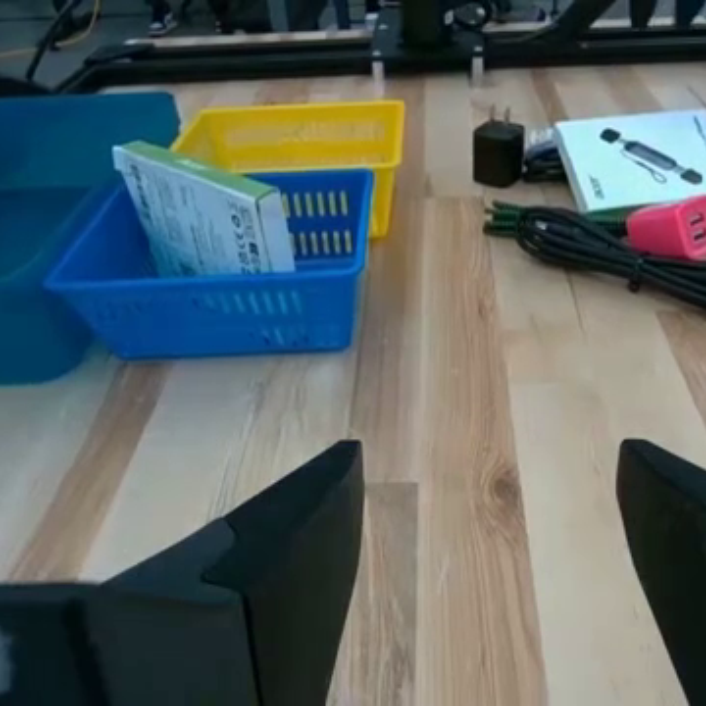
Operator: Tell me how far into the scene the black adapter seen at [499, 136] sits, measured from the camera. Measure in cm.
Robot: 46.1 centimeters
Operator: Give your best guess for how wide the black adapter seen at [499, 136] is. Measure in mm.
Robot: 36 millimeters
